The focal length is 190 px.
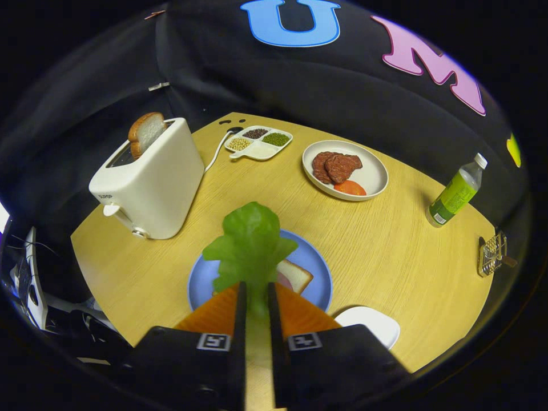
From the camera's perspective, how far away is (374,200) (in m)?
0.351

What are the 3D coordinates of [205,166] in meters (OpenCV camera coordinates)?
(-0.166, -0.112, 0.431)

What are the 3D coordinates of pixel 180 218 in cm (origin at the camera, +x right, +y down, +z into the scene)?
(-16.6, 2.5, 30.2)

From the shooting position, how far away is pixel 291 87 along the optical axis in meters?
0.495

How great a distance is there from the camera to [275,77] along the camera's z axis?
0.489m

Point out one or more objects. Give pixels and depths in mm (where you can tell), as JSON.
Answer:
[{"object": "blue plate", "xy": [318, 268], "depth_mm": 246}, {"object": "wooden table", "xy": [391, 251], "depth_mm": 275}, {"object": "bread slice", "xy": [296, 275], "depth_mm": 237}, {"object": "tomato slice", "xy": [349, 188], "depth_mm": 356}, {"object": "greens", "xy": [250, 248]}]

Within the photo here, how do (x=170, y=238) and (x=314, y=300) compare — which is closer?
(x=314, y=300)

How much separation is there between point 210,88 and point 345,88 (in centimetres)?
59.0

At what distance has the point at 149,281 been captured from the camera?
0.243 metres

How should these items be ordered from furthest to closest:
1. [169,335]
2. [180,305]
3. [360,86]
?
[360,86], [180,305], [169,335]

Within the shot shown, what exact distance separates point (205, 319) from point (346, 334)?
0.251 ft

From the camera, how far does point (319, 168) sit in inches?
15.27

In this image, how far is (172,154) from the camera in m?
0.264

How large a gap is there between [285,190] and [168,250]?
0.846ft

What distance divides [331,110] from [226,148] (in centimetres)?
35.1

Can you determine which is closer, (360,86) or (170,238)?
(170,238)

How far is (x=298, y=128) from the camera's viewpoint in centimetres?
54.6

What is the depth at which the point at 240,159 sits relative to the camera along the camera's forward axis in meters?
0.443
